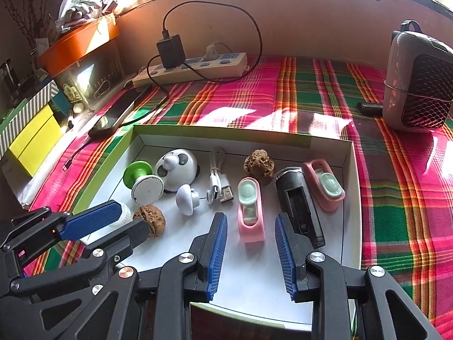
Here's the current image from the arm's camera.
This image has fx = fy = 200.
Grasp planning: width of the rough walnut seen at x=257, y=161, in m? Roughly 0.03 metres.
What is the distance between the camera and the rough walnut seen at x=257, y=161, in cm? 16 centimetres or so.
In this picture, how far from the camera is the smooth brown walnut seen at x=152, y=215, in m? About 0.15 metres.
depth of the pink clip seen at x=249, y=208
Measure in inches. I'd say 6 inches.
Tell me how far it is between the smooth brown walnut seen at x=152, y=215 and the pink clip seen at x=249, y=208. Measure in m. ~0.08 metres
